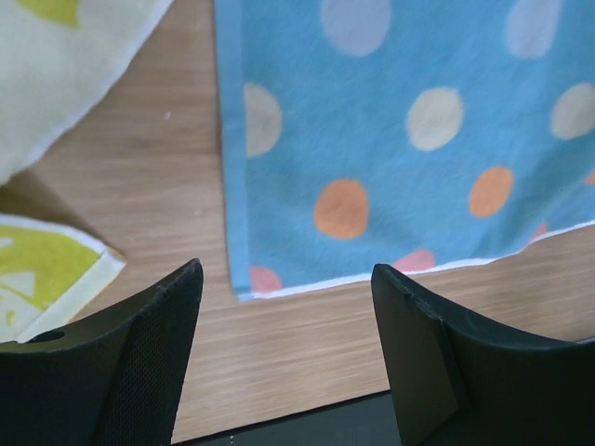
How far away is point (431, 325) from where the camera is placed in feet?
0.28

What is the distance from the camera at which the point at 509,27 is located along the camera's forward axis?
252 millimetres

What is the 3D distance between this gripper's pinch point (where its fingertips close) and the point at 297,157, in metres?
0.11

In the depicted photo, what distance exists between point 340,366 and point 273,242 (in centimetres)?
14.7

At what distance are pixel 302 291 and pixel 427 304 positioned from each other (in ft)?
0.63

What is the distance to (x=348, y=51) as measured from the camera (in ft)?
0.74

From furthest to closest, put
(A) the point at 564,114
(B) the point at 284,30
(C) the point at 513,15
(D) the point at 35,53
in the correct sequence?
(A) the point at 564,114
(C) the point at 513,15
(B) the point at 284,30
(D) the point at 35,53

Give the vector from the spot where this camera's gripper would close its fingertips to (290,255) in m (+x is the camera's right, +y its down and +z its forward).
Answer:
(-0.002, 0.004, 0.119)

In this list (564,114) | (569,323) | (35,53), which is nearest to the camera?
(35,53)

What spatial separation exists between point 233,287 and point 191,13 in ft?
0.57

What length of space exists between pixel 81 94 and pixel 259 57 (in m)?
0.10

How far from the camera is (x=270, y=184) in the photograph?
242 millimetres

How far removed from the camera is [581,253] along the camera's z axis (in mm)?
377

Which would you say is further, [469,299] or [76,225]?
[469,299]

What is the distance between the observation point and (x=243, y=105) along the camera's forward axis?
0.22 metres

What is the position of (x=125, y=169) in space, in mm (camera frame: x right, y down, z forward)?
(-101, -32, 212)

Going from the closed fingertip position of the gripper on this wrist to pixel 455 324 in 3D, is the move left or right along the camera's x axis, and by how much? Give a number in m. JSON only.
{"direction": "right", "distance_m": 0.039}

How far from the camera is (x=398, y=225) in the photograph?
28.8 centimetres

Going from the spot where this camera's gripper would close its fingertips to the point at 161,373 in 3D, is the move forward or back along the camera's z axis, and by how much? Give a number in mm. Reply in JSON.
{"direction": "back", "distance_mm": 49}

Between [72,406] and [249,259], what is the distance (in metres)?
0.20

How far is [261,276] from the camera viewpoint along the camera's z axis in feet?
0.88

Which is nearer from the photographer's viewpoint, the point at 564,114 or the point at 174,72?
the point at 174,72

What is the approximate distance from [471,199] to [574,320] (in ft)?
0.83

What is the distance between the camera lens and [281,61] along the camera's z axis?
0.702ft

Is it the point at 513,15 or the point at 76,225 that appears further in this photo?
the point at 513,15

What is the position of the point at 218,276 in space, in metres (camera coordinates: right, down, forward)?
(-0.056, 0.036, 0.257)

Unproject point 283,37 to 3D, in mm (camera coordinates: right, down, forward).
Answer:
(-9, -108, 209)
